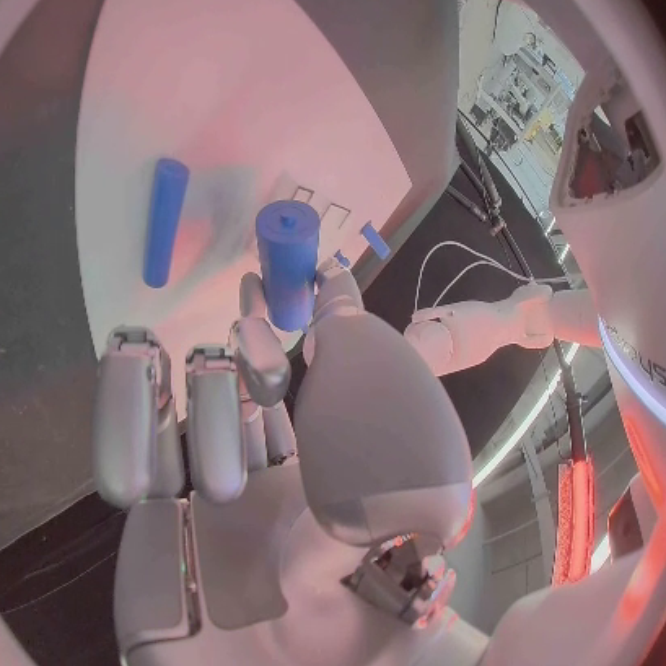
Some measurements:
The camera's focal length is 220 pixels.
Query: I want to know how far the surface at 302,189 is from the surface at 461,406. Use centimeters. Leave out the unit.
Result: 116.3
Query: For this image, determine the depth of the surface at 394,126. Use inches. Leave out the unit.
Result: 6.7
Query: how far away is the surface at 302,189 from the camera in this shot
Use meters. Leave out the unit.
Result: 0.127
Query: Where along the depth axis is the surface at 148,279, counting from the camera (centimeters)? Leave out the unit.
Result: 8.0
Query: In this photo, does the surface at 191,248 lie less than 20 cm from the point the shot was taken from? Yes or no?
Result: Yes.
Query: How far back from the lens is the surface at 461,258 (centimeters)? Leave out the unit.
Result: 70.5
